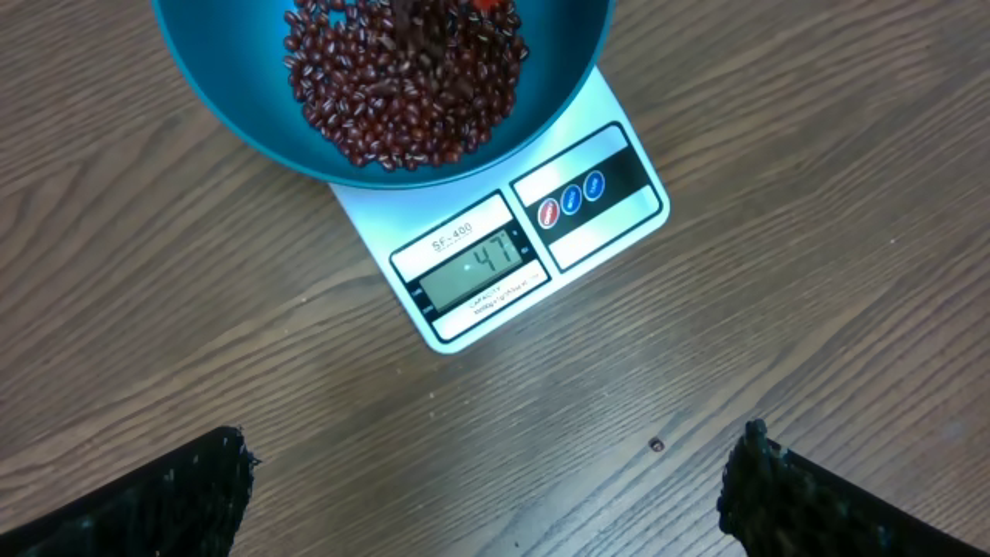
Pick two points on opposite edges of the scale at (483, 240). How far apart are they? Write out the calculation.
True size ≈ 15.1 cm
Edge pixels: (384, 275), (630, 126)
Size in the image = √((630 - 384)² + (275 - 126)²) = 288 px
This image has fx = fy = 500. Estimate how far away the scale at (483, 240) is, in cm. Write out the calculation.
Distance from the camera = focal length · true size / size in the image = 500 · 15.1 / 288 = 26.2 cm
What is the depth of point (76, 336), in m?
0.27
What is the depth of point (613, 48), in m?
0.29
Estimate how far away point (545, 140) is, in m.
0.26
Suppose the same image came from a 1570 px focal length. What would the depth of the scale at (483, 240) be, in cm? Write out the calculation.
Distance from the camera = focal length · true size / size in the image = 1570 · 15.1 / 288 = 82.3 cm
